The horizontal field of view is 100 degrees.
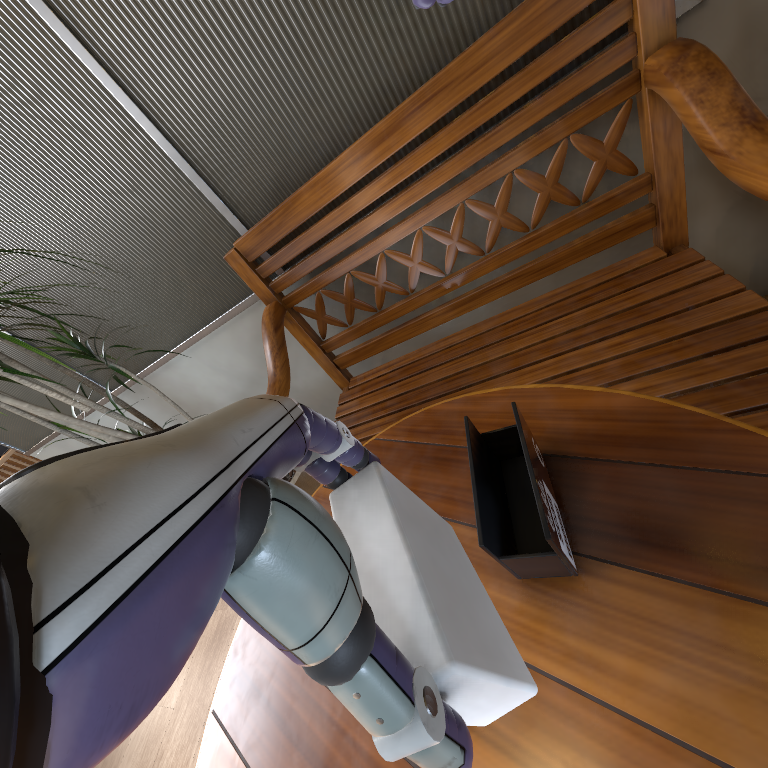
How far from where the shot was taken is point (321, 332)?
1.159 m

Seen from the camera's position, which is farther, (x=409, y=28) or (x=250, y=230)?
(x=250, y=230)

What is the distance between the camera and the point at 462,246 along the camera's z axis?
904 mm

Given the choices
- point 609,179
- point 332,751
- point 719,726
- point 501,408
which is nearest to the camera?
point 719,726

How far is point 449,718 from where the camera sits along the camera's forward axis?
0.099m

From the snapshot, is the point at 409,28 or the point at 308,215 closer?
the point at 409,28

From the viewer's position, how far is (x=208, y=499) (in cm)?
6.2

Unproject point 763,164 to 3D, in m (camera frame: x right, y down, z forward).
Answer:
(0.556, -0.321, 0.468)

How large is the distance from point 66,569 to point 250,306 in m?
1.287

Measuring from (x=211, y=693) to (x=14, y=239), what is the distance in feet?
5.943

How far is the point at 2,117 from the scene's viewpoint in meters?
0.834

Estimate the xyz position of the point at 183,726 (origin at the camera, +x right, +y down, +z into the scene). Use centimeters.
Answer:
(-78.0, 133.2, 124.2)

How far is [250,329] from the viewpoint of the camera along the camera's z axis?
4.202 ft

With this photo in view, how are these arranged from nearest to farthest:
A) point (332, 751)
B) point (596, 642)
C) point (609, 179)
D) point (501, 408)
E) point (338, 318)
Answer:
point (596, 642), point (332, 751), point (501, 408), point (609, 179), point (338, 318)

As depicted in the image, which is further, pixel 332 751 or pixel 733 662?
pixel 332 751

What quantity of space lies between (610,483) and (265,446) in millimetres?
341

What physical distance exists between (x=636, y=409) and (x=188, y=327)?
145.8 cm

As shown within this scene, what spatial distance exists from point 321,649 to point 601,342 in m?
0.867

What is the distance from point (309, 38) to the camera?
699 mm

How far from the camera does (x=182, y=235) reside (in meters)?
1.031

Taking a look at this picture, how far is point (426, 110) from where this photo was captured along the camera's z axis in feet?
2.348

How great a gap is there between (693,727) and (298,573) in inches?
11.99

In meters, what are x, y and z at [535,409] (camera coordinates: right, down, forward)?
(0.190, 0.032, 0.400)
